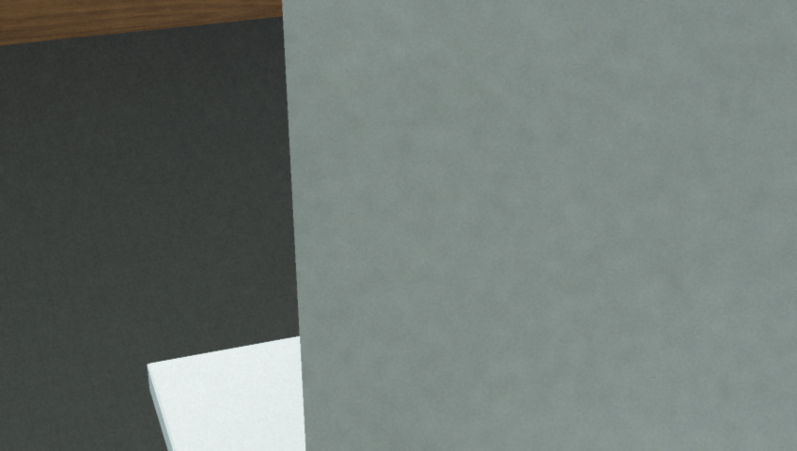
Is the distance from the camera to the spot at column 275, row 99 smaller than the distance from the camera to the spot at column 119, row 283?
Nope
What's the distance to the spot at column 208, row 321 from the camera position? No need to be exact.
9 feet
Using depth, how far is the spot at column 275, row 99 from the spot at column 119, row 283? No need to be exact.
3 feet
